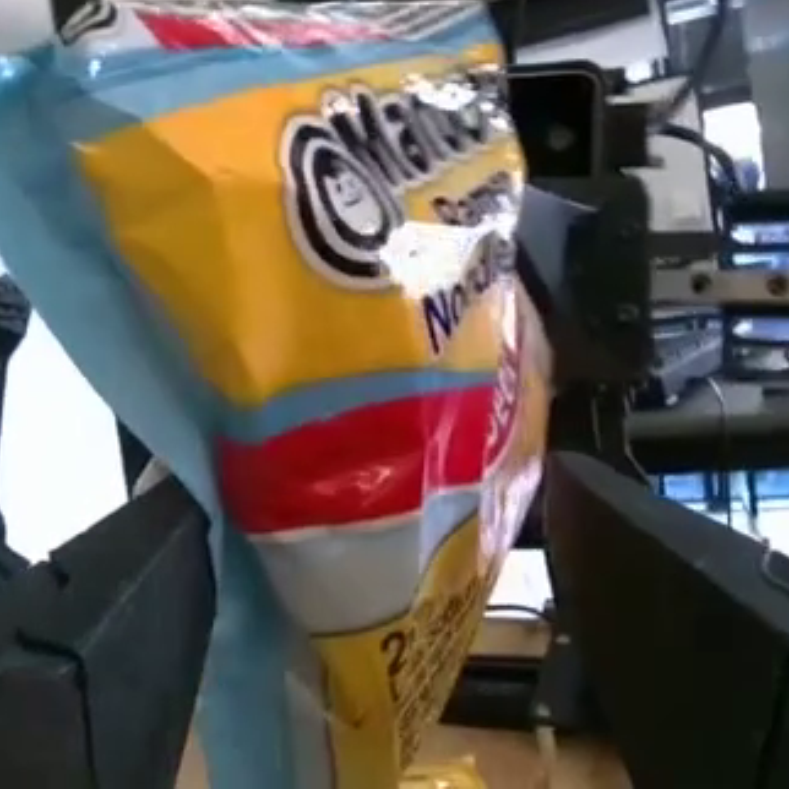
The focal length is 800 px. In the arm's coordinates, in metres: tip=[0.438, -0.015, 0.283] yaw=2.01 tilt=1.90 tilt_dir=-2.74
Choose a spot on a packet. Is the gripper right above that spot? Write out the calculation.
Packet: at (302, 275)
Spot straight below the gripper: (406, 605)
Error right in the picture ≈ -0.009 m
Error up in the picture ≈ -0.018 m, after correcting for the viewing angle (in raw pixels, the point is above the landing spot)
Picture right, in the arm's axes = (cos(yaw), sin(yaw)) = (cos(2.01), sin(2.01)) = (-0.425, 0.905)
Picture up, in the arm's axes = (-sin(yaw), cos(yaw)) = (-0.905, -0.425)
Move = error right * picture right + error up * picture up = -0.009 * (-0.425, 0.905) + (-0.018) * (-0.905, -0.425) = (0.020, 0.000) m
Target = tip + move = (0.438, -0.015) + (0.020, 0.000) = (0.458, -0.015) m
Distance to move = sqrt(0.020^2 + 0.000^2) = 0.02000 m
Lined up (within 0.02 m)? 0.02000 >= 0.02, so no
